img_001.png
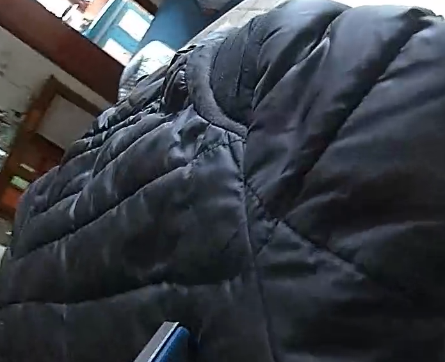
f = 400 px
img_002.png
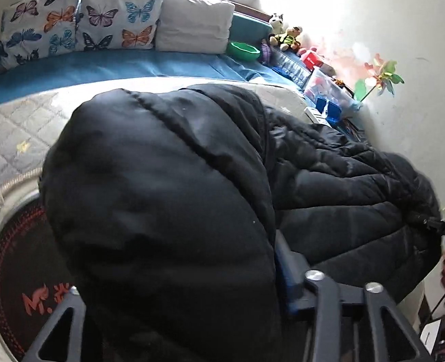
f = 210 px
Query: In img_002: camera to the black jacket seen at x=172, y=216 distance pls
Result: Estimated at 68 millimeters.
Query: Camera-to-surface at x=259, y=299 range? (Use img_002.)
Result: Looks like 70 millimeters.
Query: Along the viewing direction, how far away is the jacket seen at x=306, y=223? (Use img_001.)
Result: Looks like 98 millimeters.
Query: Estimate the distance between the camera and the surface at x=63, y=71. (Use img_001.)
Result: The camera is 2053 millimeters from the surface at x=63, y=71.
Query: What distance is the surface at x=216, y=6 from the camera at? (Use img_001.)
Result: Maybe 1314 millimeters.
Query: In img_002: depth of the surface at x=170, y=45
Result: 1660 millimeters from the camera.
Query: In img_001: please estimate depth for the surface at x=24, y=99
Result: Around 2214 millimeters.
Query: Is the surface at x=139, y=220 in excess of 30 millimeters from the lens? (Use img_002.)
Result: yes
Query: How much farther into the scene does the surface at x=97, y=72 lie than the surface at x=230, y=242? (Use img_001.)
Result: Looks like 2035 millimeters.
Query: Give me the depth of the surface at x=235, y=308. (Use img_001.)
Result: Somewhere near 104 millimeters.
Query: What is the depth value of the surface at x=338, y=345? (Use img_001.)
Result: 85 millimeters from the camera.
